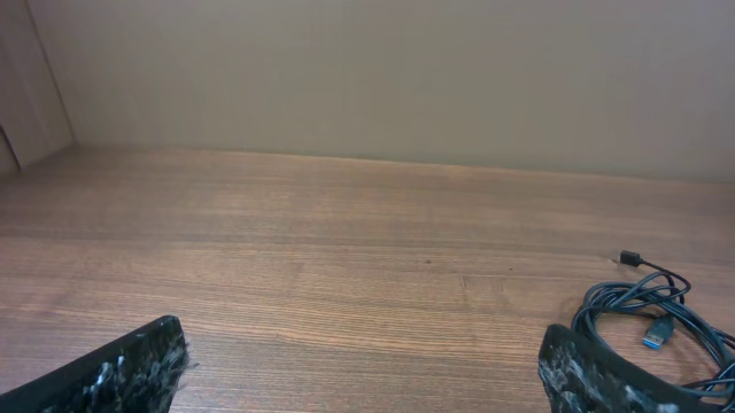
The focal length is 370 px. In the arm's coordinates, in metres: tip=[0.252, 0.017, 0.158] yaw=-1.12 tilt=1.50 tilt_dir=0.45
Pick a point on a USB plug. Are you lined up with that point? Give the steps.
USB plug: at (659, 333)
Where the gripper would land, going straight down: below the picture
Gap right in the picture ≈ 0.257 m
Gap up in the picture ≈ 0.154 m
Picture right, in the arm's axes = (cos(yaw), sin(yaw)) = (cos(-1.12), sin(-1.12)) = (0.436, -0.900)
Picture up, in the arm's axes = (-sin(yaw), cos(yaw)) = (0.900, 0.436)
Move = gap right × picture right + gap up × picture up = 0.257 × (0.436, -0.900) + 0.154 × (0.900, 0.436) = (0.251, -0.164) m
Target = tip + move = (0.252, 0.017) + (0.251, -0.164) = (0.503, -0.147) m
Length of the move = √(0.251² + (-0.164)²) = 0.300 m
Lined up (within 0.02 m)? 0.300 ≥ 0.02, so no
